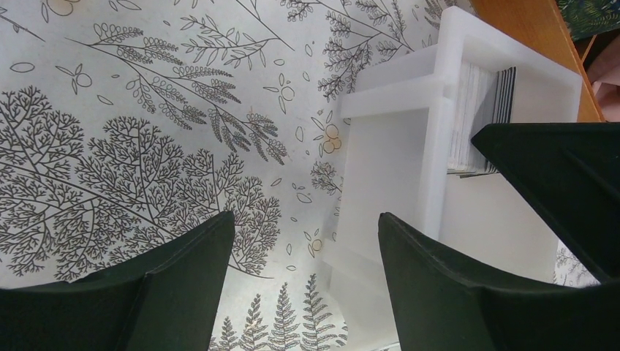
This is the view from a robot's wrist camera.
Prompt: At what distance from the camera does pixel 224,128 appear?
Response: The depth is 0.166m.

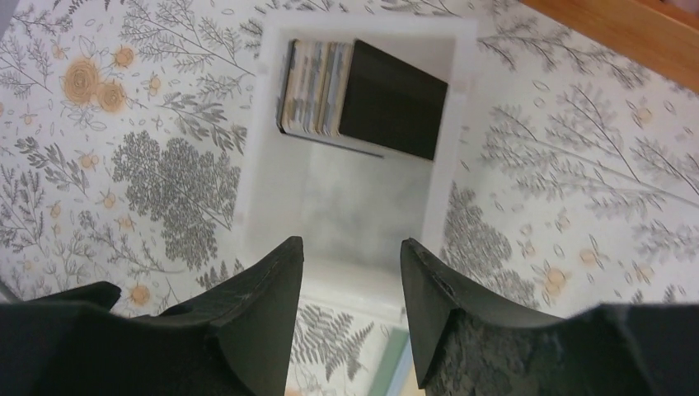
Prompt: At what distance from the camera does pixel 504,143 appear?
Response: The depth is 0.246m.

